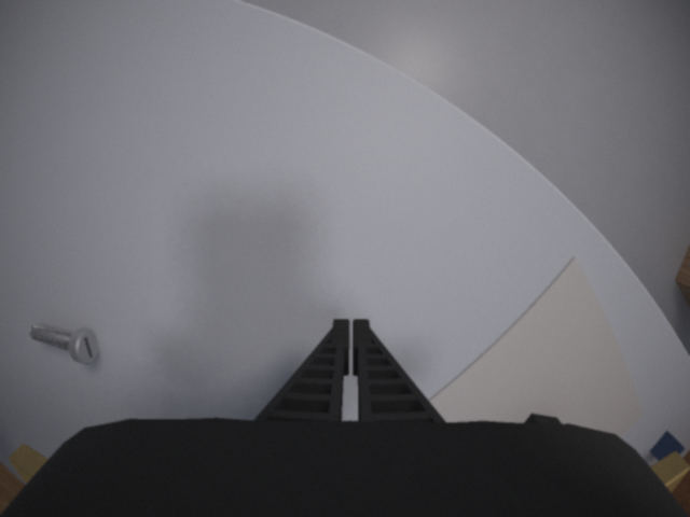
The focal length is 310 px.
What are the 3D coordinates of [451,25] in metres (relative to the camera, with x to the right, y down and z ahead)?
(0.295, -0.647, 0.664)

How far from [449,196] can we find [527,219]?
0.156ft

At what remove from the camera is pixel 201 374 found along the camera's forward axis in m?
0.166

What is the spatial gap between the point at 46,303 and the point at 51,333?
26 millimetres

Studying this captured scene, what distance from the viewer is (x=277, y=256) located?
14.8 cm

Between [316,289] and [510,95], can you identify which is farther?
[510,95]

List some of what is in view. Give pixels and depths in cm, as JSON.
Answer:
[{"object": "bolt", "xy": [78, 343], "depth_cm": 14.1}]

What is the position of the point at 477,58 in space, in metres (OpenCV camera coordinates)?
(0.366, -0.554, 0.690)

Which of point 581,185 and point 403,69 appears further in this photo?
point 581,185

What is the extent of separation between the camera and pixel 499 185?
0.140 m

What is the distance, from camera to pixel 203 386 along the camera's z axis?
6.61 inches

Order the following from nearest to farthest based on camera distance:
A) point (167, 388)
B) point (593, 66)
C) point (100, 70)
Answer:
point (100, 70) → point (167, 388) → point (593, 66)

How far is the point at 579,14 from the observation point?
62.0 cm

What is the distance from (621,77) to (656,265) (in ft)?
2.550

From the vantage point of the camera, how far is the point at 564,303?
0.508 ft

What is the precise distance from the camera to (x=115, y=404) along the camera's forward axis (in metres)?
0.175

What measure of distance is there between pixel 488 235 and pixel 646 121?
51.78 inches

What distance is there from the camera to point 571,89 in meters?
0.701
